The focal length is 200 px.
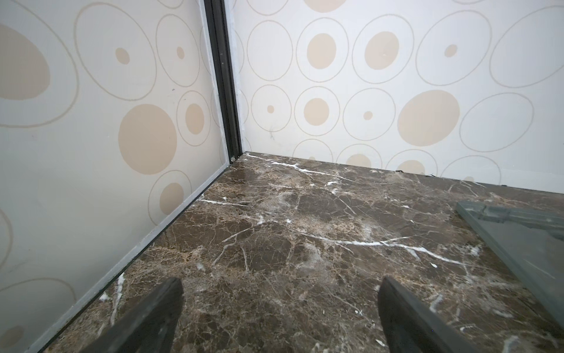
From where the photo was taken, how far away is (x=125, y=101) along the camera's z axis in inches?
10.98

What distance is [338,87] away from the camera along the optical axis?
0.42m

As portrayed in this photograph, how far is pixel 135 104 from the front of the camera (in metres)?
0.29

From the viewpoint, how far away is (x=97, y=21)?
0.24 metres

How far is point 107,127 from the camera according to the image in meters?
0.26

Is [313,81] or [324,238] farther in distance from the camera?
[313,81]

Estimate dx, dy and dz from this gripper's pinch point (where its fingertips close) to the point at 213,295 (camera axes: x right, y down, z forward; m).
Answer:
(-0.071, 0.071, 0.122)

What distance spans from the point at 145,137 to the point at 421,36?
0.49m

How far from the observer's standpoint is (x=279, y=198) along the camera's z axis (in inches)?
13.93

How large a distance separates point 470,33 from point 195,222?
53.2 centimetres

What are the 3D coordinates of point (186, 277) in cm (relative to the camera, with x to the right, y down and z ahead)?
(-11.0, 11.2, 23.3)

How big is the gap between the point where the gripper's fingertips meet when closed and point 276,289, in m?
0.14

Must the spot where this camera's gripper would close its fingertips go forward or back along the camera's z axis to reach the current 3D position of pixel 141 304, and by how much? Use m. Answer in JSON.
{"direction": "back", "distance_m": 0.019}

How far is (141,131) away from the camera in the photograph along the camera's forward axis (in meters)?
0.31

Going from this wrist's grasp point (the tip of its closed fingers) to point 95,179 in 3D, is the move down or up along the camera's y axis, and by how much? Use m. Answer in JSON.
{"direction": "up", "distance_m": 0.047}

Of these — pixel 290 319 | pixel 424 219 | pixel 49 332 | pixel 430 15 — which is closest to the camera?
pixel 290 319

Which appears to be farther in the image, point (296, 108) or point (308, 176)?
point (296, 108)

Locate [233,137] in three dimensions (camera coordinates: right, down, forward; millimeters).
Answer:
(-121, -93, 517)

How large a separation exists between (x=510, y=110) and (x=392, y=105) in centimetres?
19.2

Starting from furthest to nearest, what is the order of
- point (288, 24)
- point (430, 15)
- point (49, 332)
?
point (288, 24) → point (430, 15) → point (49, 332)

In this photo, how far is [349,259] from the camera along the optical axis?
9.82 inches

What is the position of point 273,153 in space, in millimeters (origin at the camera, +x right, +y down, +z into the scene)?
(-17, -58, 533)

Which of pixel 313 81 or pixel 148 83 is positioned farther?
pixel 313 81

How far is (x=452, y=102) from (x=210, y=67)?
493 mm

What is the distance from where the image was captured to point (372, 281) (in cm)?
22.6

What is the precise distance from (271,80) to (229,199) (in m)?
0.27

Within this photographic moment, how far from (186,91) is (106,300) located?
0.33 metres
